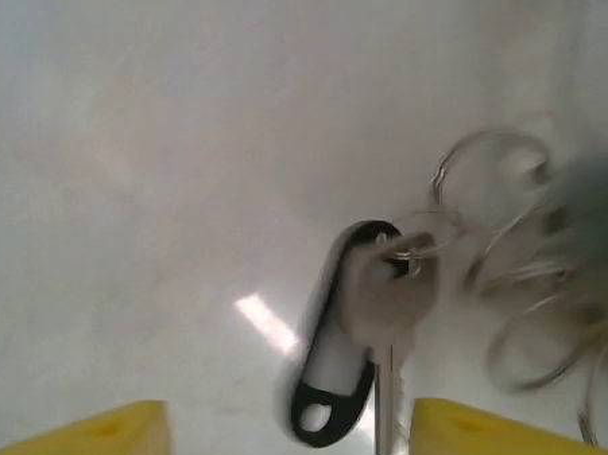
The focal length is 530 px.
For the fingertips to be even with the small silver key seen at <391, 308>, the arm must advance 0.036 metres.
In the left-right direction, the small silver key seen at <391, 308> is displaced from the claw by 0.025 metres to the right.
